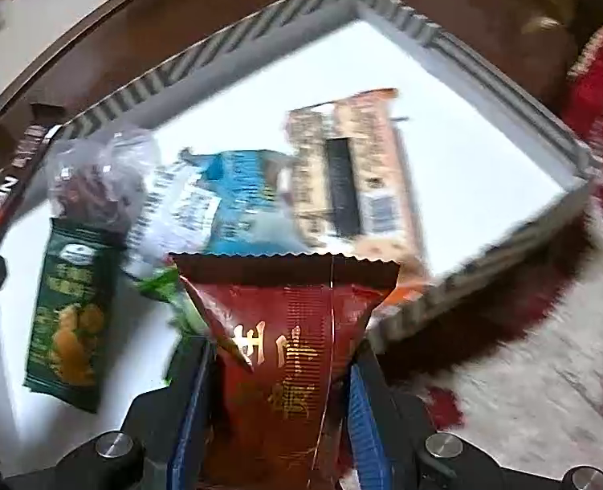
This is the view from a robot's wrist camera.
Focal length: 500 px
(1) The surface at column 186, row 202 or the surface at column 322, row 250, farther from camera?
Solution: surface at column 186, row 202
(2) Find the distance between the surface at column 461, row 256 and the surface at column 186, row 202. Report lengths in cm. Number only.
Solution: 14.1
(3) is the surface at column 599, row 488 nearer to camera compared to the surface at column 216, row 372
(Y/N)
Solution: Y
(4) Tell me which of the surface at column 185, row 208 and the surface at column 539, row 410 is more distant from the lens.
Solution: surface at column 185, row 208
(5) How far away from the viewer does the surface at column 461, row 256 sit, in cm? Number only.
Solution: 22.5
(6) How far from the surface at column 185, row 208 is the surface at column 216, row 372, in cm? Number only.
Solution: 15.6
